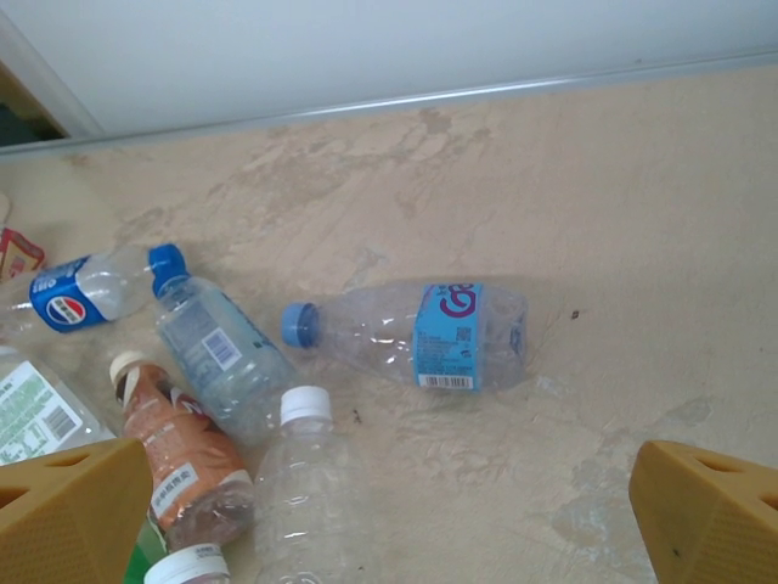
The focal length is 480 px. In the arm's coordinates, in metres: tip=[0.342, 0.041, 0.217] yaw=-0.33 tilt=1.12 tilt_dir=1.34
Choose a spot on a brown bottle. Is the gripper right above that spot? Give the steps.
Brown bottle: pixel (182, 450)
Where the gripper would land: (471, 576)
Error right in the image ≈ -0.152 m
Error up in the image ≈ 0.059 m
Image right, in the arm's axes = (cos(yaw), sin(yaw)) = (cos(-0.33), sin(-0.33)) = (0.946, -0.324)
Image up, in the arm's axes = (-sin(yaw), cos(yaw)) = (0.324, 0.946)
Move = error right × image right + error up × image up = -0.152 × (0.946, -0.324) + 0.059 × (0.324, 0.946) = (-0.125, 0.105) m
Goal = tip + move = (0.342, 0.041) + (-0.125, 0.105) = (0.217, 0.146) m
Length of the move = √((-0.125)² + 0.105²) = 0.163 m
Lined up (within 0.02 m)? 0.163 ≥ 0.02, so no
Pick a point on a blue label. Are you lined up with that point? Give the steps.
Blue label: pixel (424, 335)
Where the gripper would land: (471, 576)
Error right in the image ≈ -0.011 m
Error up in the image ≈ 0.119 m
Image right, in the arm's axes = (cos(yaw), sin(yaw)) = (cos(-0.33), sin(-0.33)) = (0.946, -0.324)
Image up, in the arm's axes = (-sin(yaw), cos(yaw)) = (0.324, 0.946)
Move = error right × image right + error up × image up = -0.011 × (0.946, -0.324) + 0.119 × (0.324, 0.946) = (0.028, 0.116) m
Goal = tip + move = (0.342, 0.041) + (0.028, 0.116) = (0.370, 0.157) m
Length of the move = √(0.028² + 0.116²) = 0.119 m
Lined up (within 0.02 m)? 0.119 ≥ 0.02, so no
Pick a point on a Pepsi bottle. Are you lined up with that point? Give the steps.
Pepsi bottle: pixel (84, 290)
Where the gripper would land: (471, 576)
Error right in the image ≈ -0.286 m
Error up in the image ≈ 0.198 m
Image right, in the arm's axes = (cos(yaw), sin(yaw)) = (cos(-0.33), sin(-0.33)) = (0.946, -0.324)
Image up, in the arm's axes = (-sin(yaw), cos(yaw)) = (0.324, 0.946)
Move = error right × image right + error up × image up = -0.286 × (0.946, -0.324) + 0.198 × (0.324, 0.946) = (-0.206, 0.280) m
Goal = tip + move = (0.342, 0.041) + (-0.206, 0.280) = (0.136, 0.321) m
Length of the move = √((-0.206)² + 0.280²) = 0.348 m
Lined up (within 0.02 m)? 0.348 ≥ 0.02, so no
